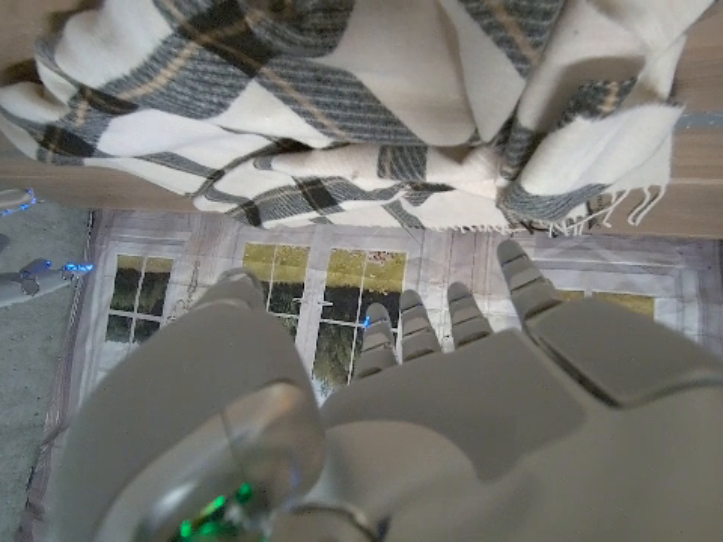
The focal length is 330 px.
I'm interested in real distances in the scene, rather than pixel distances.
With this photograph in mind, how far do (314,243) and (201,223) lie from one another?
11.32 inches

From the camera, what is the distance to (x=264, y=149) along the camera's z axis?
1.222 feet

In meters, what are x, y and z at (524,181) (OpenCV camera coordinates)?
(0.105, -0.052, 0.210)

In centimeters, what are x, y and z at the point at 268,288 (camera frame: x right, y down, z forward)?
(-17.8, 3.2, 66.2)

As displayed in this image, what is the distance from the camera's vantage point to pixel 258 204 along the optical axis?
50.3 centimetres

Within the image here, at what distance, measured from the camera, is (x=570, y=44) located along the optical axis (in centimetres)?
15.3

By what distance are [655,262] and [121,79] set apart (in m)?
0.615

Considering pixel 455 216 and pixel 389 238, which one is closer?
pixel 455 216

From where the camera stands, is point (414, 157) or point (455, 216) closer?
point (414, 157)

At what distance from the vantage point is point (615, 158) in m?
0.215

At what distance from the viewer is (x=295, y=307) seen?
631 millimetres

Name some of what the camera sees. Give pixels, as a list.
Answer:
- scarf (359, 106)

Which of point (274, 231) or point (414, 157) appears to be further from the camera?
point (274, 231)

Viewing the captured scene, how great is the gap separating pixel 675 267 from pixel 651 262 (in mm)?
28

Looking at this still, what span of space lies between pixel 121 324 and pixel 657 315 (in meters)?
1.014

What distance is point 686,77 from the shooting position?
0.190 metres

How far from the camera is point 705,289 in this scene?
42.2 cm

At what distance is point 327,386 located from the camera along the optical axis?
576 millimetres
